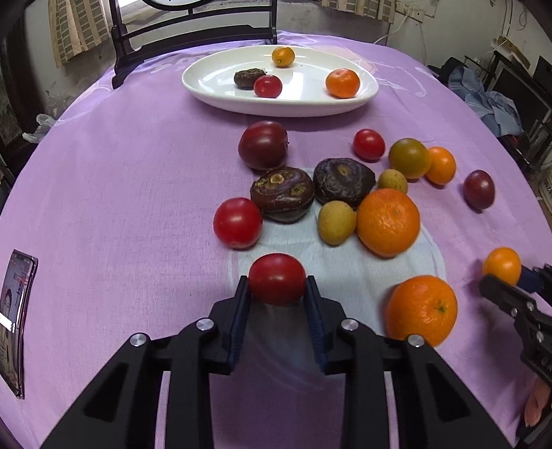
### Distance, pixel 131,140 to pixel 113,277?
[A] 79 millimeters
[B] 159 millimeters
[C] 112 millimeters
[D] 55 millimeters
B

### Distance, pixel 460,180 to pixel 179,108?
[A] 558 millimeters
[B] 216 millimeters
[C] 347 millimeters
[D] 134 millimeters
C

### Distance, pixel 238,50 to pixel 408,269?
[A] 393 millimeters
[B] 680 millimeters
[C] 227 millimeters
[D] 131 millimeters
A

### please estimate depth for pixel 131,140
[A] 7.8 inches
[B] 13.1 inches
A

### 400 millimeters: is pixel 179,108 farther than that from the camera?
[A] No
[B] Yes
A

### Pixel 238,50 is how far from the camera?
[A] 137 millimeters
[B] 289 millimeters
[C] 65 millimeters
B

